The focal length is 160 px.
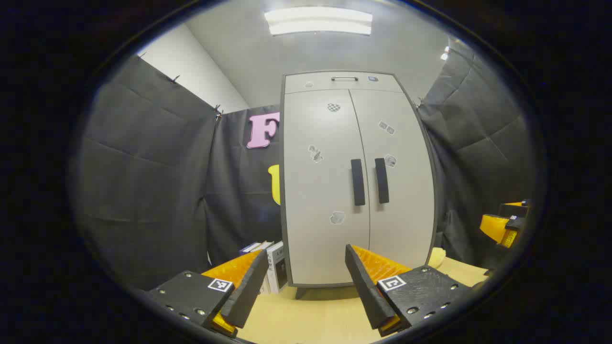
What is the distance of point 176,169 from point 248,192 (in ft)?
2.045

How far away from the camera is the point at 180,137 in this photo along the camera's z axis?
823 mm

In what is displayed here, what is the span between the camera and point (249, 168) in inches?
47.93

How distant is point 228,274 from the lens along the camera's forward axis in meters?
0.085

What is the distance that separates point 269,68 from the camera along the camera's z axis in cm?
190.8

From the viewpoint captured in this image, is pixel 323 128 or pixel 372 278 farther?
pixel 323 128

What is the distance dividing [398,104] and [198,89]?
215.4 cm

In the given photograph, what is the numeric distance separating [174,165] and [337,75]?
1166 millimetres

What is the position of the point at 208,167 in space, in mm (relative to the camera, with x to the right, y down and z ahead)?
(-857, -74, 1169)

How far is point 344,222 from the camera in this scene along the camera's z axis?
46.0 centimetres

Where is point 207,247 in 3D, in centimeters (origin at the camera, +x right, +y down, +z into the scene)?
(-89.6, 76.0, 105.0)

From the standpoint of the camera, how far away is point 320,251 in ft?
1.518

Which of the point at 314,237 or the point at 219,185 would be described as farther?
the point at 219,185

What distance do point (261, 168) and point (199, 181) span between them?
55.6 centimetres

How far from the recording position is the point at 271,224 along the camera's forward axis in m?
1.136

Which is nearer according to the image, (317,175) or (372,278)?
(372,278)

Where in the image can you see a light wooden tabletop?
(311, 320)

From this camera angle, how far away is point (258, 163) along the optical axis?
4.031 feet
